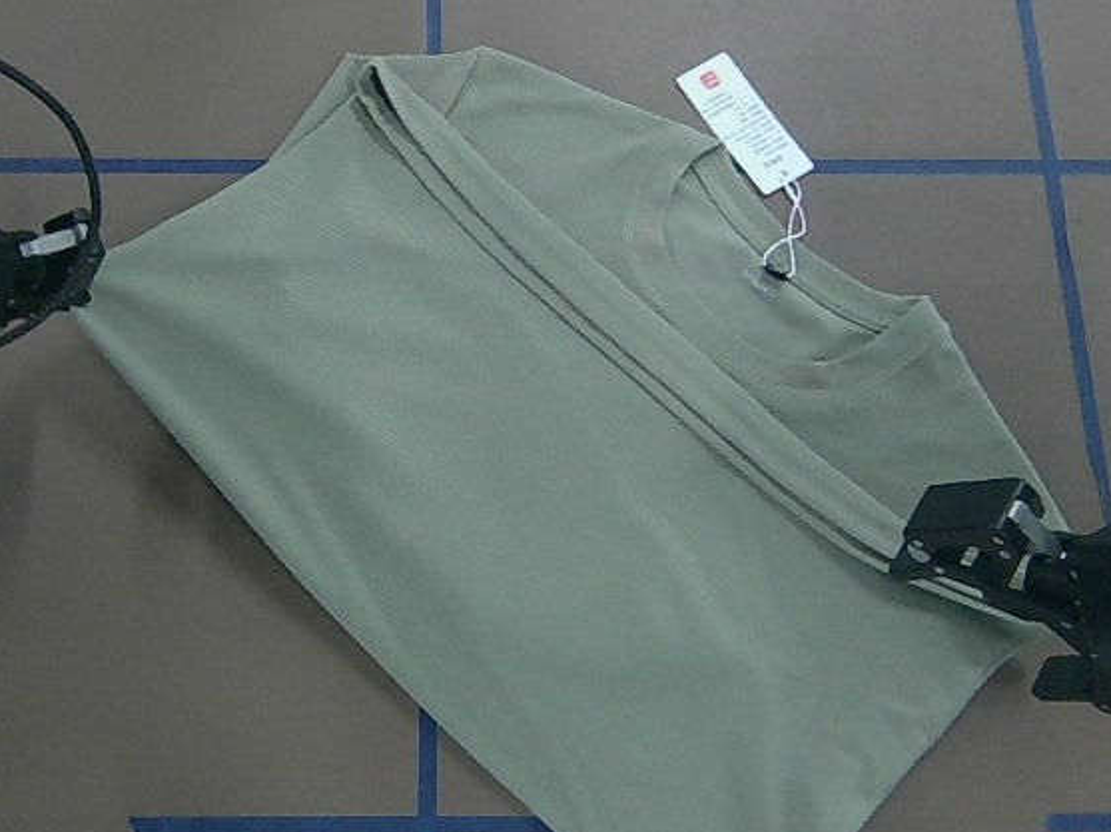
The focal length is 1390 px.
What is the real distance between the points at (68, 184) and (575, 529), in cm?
38.9
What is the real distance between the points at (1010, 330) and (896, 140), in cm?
14.3
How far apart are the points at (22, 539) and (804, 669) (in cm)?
45.2
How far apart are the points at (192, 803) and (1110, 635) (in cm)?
47.7
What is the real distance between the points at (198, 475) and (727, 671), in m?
0.32
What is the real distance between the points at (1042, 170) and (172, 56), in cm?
57.3
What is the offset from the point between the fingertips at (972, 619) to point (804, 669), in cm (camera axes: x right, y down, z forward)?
-5.5, 4.9, 10.4
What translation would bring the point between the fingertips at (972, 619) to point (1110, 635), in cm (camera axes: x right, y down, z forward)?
0.4, -2.1, -13.3
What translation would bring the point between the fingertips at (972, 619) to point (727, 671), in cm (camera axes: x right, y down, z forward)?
-10.0, 4.8, 9.4
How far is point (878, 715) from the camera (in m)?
0.76
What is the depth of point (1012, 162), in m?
0.90
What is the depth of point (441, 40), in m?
0.93
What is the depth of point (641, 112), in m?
0.91
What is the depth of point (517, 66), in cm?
92.2
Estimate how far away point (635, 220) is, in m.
0.88
